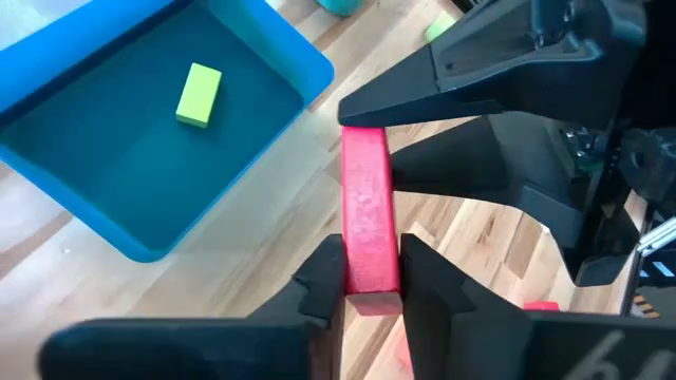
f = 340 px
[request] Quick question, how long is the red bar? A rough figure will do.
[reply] 59 mm
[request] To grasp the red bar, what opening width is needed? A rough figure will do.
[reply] 15 mm
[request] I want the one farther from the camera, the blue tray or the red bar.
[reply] the blue tray
